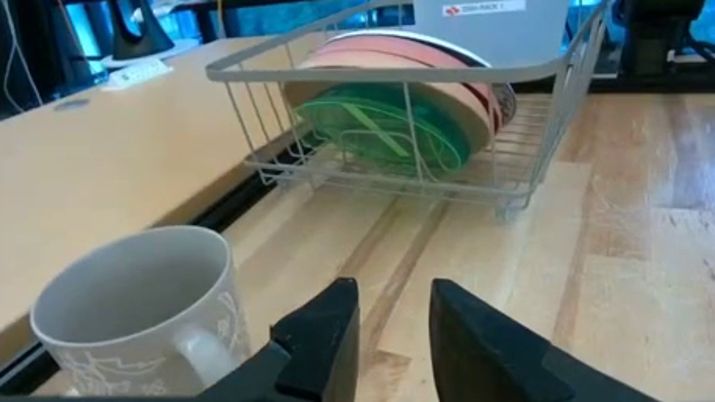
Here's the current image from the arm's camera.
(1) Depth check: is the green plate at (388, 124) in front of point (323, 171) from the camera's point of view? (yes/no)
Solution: Yes.
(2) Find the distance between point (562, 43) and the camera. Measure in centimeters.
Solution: ~60.8cm.
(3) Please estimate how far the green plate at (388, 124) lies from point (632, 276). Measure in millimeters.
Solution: ~211mm.
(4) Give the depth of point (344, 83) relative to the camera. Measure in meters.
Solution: ~0.424m.
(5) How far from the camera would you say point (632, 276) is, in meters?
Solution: ~0.337m.
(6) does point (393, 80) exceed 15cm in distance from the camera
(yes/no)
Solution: Yes.
